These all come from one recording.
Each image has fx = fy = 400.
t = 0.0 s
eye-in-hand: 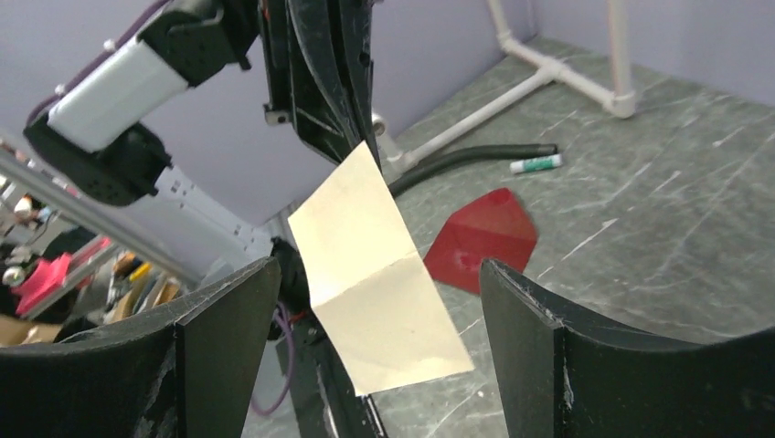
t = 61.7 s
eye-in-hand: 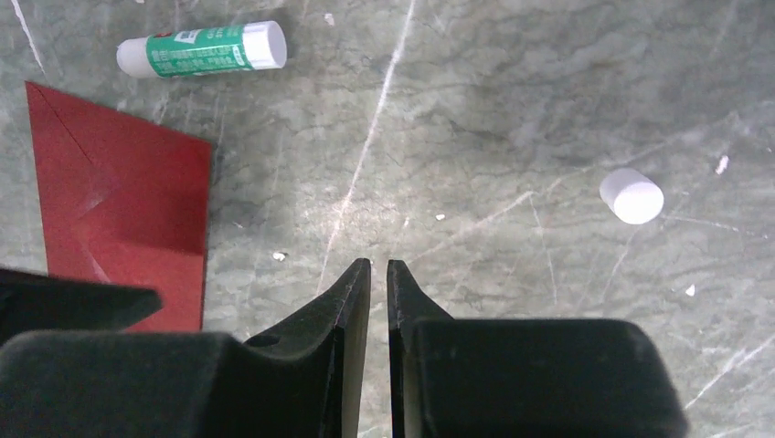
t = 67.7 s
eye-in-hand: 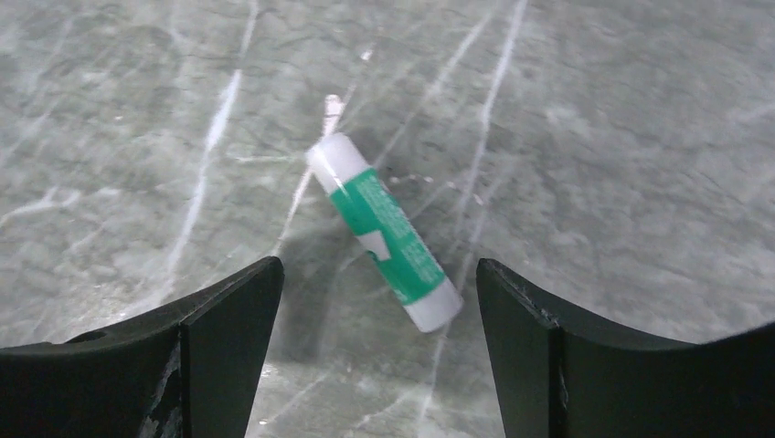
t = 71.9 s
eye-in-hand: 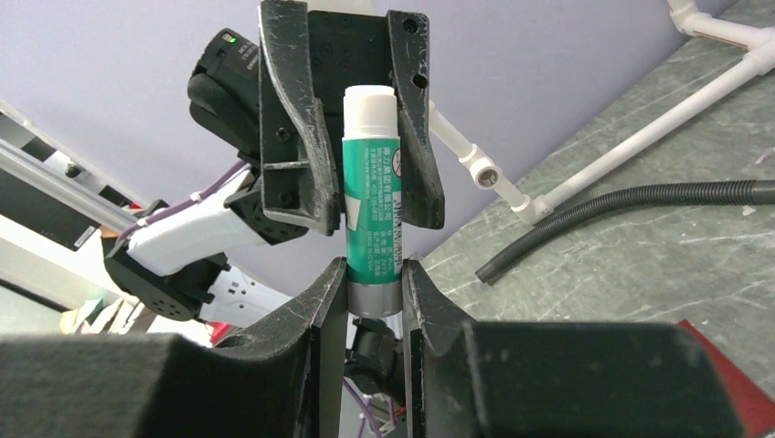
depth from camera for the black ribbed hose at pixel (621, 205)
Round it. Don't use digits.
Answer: Fifty-two centimetres
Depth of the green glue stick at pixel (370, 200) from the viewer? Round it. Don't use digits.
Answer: Thirteen centimetres
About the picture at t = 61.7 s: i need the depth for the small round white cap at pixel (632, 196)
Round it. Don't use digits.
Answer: Seventeen centimetres
